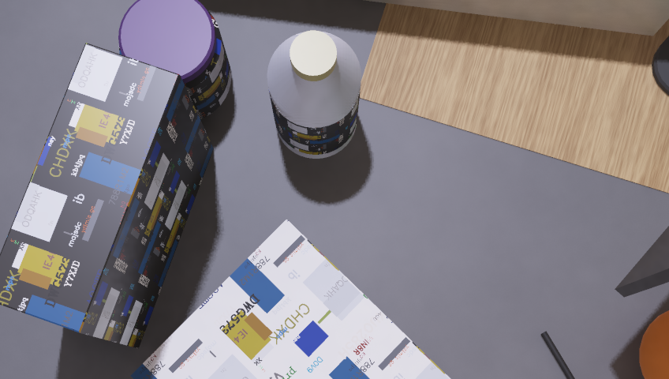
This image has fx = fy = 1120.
(1) What depth does the camera see the jar at (180, 46) at (centimeters)?
Solution: 77.8
(2) What depth does the camera see pixel (412, 87) at (centimeters)?
Solution: 88.6
(3) What depth does the camera see pixel (318, 253) at (centimeters)?
Solution: 83.0
(4) What depth does the camera see the bottle at (315, 93) at (centimeters)?
Solution: 73.9
(5) What depth does the camera see the box at (106, 200) at (centimeters)?
Solution: 66.1
(6) What depth does the camera see pixel (454, 61) at (centimeters)?
Solution: 89.0
(7) In this picture, how far from the camera is pixel (171, 252) (centimeters)?
Solution: 84.8
